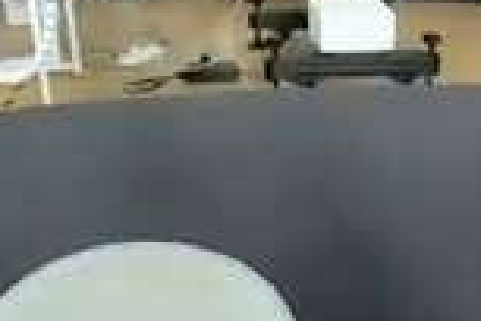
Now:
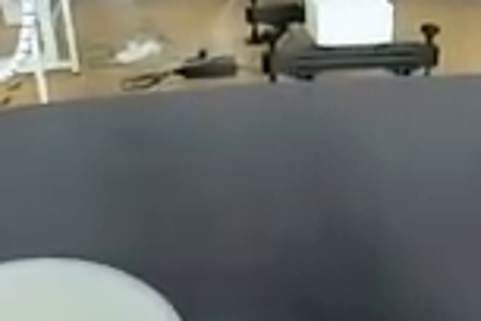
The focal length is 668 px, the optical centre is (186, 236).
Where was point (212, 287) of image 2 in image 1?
hidden
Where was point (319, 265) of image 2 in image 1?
[332, 267]
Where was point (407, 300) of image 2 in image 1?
[417, 301]
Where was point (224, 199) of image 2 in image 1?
[238, 201]
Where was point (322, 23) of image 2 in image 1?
[324, 30]
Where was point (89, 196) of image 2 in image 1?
[105, 196]
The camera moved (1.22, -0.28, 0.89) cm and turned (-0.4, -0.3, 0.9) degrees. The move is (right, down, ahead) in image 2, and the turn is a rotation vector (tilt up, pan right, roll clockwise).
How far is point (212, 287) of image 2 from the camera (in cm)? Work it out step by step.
Match in image 1: hidden, so can't triangulate
Estimated depth ~ 37.8 cm
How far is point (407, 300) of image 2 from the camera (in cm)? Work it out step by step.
Match in image 1: (417, 301)
Lens distortion: too large to triangulate
Estimated depth ~ 35.7 cm
